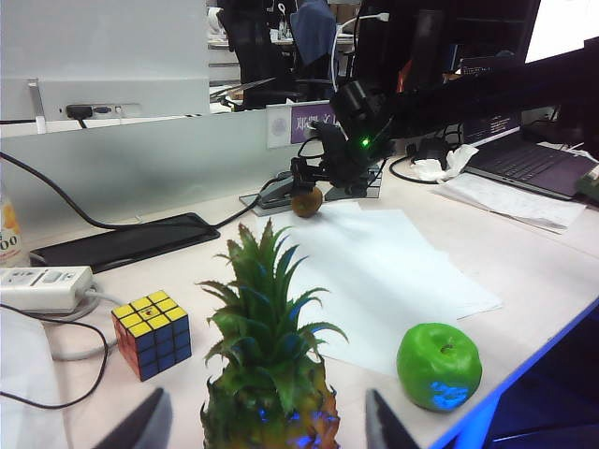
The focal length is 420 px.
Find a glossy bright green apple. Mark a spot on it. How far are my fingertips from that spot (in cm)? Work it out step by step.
Where the fingertips would meet: at (265, 395), depth ≈ 9.5 cm
Glossy bright green apple: at (439, 366), depth ≈ 39.5 cm
Forward = object depth − fingertip depth = 39.5 − 9.5 = 30.0 cm
Right of the fingertips ≈ 13.1 cm
Down from the fingertips ≈ 9.2 cm
Distance = √(forward² + right² + down²) = √(30.0² + 13.1² + 9.2²) = 34.0 cm
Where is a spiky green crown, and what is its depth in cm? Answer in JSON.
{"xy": [266, 374], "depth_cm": 26.4}
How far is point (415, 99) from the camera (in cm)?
53.8
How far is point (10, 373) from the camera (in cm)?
39.5
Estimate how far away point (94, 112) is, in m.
0.795
